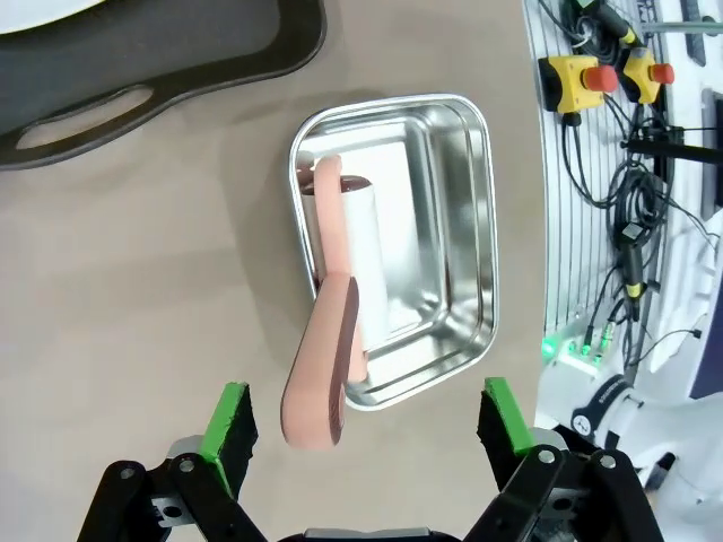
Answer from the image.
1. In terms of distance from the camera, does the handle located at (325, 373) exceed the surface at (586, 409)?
no
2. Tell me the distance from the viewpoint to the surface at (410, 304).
31.5 centimetres
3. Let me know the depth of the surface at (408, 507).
39.7 centimetres
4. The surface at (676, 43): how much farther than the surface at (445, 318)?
25.7 centimetres
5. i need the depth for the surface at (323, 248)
21.3 centimetres
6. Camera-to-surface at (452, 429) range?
38.5 centimetres
